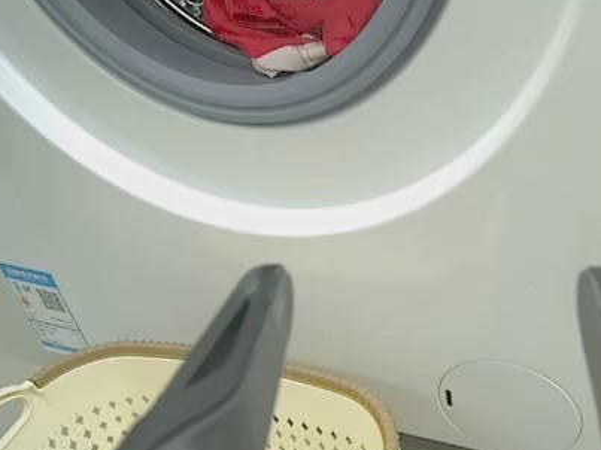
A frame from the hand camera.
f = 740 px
(1) How far is the spot at column 284, row 84 from the spot at column 431, row 285? Answer in cm.
Solution: 15.4 cm
(2) Is the camera more than 60 cm away from the spot at column 431, row 285? Answer yes or no.
Solution: no
(3) For my depth test, please say which of the spot at column 515, row 426 and the spot at column 483, row 191 is the farther object.
Solution: the spot at column 515, row 426
(4) Find the distance between the spot at column 70, row 243 and the camera. Answer in cm.
Solution: 59.8 cm
(5) Guess how far the spot at column 284, row 84 is from the lens. Answer in cm.
Solution: 44.1 cm
(6) Give the depth of the spot at column 500, row 213 relative to the camera. Answer in cm.
Solution: 40.5 cm
(7) The spot at column 386, row 133 — depth? Answer in cm.
Solution: 43.0 cm
